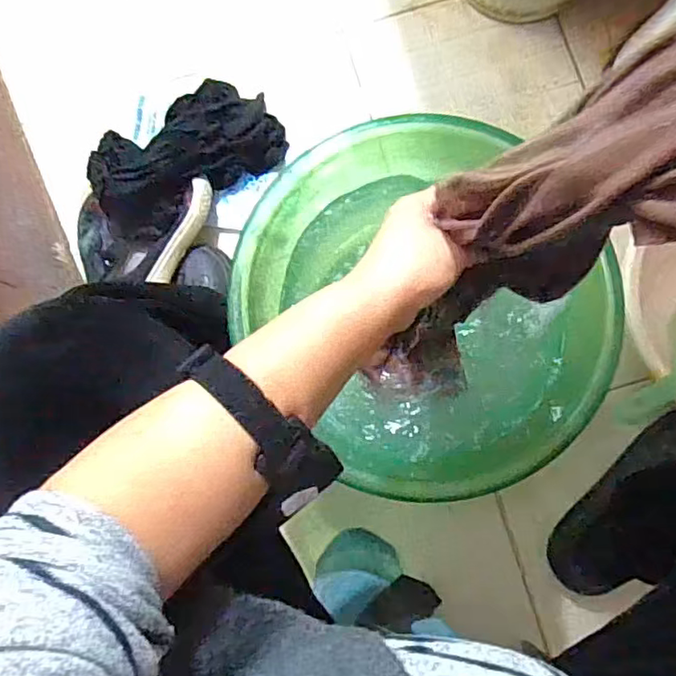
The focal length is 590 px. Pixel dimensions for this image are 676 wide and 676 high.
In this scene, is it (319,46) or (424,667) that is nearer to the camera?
(424,667)

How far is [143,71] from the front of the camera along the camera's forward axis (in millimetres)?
859

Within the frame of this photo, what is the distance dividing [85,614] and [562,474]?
65.2 centimetres

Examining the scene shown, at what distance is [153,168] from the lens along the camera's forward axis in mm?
751

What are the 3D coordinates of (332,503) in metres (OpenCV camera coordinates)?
(-0.007, 0.214, 0.763)

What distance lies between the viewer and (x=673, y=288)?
76.3 cm

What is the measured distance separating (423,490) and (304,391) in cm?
26.8

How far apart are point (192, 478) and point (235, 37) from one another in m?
0.784

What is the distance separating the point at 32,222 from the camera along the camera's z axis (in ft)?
2.392

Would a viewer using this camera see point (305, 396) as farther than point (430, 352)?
No

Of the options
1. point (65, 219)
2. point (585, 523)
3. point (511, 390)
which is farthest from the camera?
point (65, 219)

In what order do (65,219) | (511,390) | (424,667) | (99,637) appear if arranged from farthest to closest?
(65,219), (511,390), (424,667), (99,637)

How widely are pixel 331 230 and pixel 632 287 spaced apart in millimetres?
355

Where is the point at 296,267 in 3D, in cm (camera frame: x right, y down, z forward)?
(-4.6, -7.7, 65.1)

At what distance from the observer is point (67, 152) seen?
82.5 centimetres

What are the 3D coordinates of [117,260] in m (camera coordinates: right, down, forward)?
(-0.282, -0.099, 0.755)

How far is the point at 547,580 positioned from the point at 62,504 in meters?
0.664

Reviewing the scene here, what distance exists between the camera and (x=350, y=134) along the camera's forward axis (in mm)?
575

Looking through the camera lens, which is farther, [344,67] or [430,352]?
[344,67]

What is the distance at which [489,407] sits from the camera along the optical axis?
612 mm

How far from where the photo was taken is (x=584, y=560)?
2.279 ft

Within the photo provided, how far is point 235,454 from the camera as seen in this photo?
29.2 centimetres

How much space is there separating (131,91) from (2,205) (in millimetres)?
296
